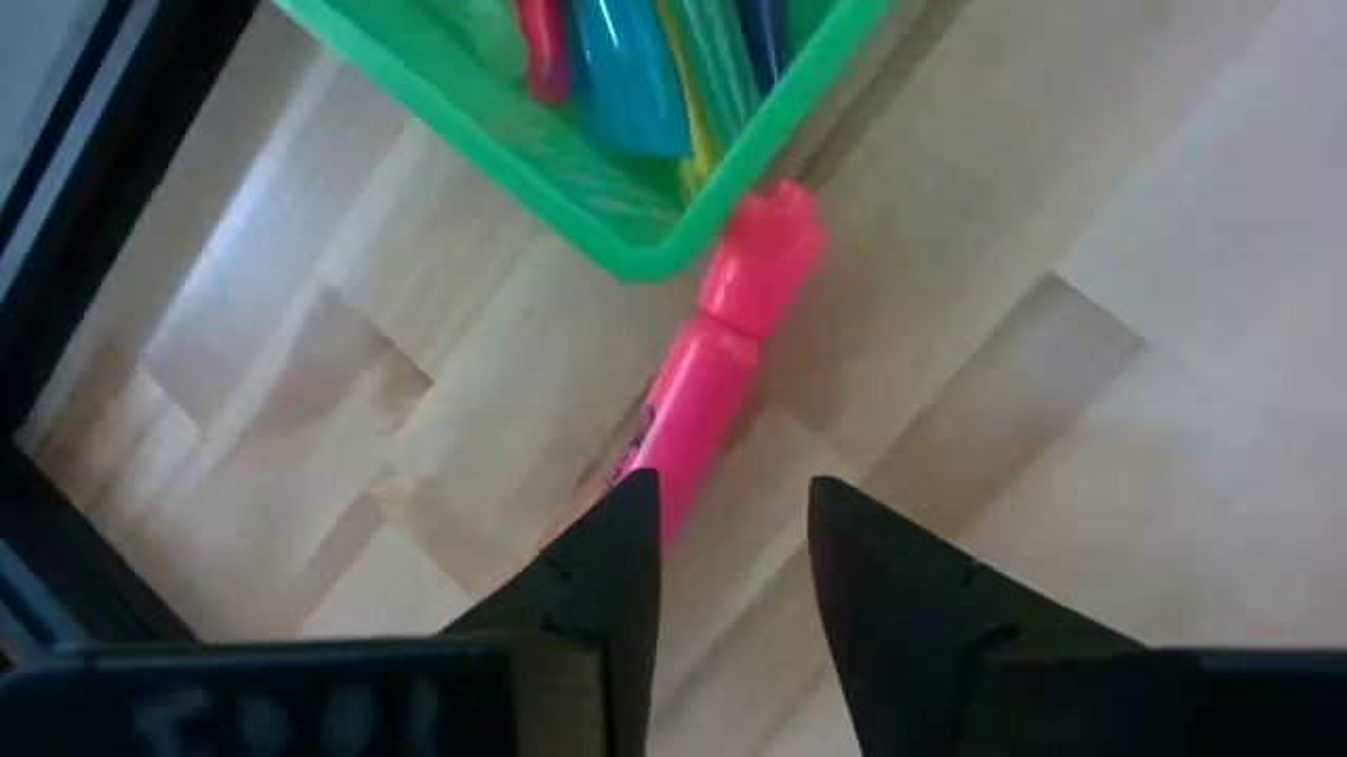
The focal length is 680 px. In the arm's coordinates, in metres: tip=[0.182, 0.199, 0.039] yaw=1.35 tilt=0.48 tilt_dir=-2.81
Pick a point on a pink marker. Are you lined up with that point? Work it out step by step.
Pink marker: pixel (722, 352)
Spot straight below the gripper: (766, 487)
Error right in the image: about -0.005 m
Error up in the image: about 0.026 m
Image right, in the arm's axes = (cos(yaw), sin(yaw)) = (cos(1.35), sin(1.35)) = (0.219, 0.976)
Image up, in the arm's axes = (-sin(yaw), cos(yaw)) = (-0.976, 0.219)
Move = error right * image right + error up * image up = -0.005 * (0.219, 0.976) + 0.026 * (-0.976, 0.219) = (-0.026, 0.001) m
Target = tip + move = (0.182, 0.199) + (-0.026, 0.001) = (0.156, 0.200) m
Distance to move = sqrt((-0.026)^2 + 0.001^2) = 0.026 m
Lined up (within 0.02 m)? 0.026 >= 0.02, so no
